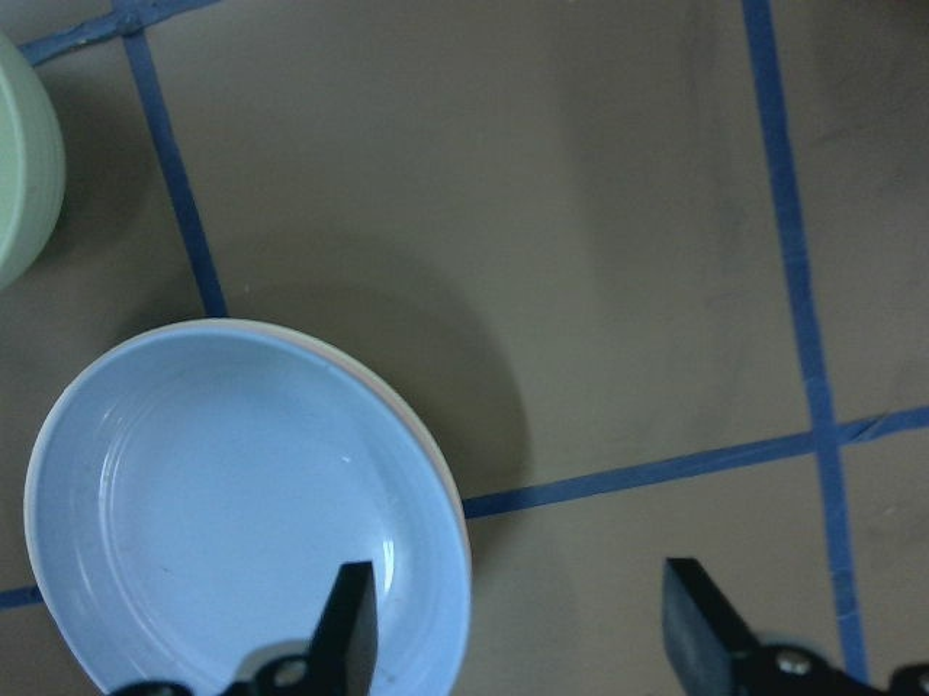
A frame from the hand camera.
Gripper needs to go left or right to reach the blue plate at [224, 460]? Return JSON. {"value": "left"}
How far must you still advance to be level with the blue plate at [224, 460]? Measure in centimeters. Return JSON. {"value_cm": 14.4}
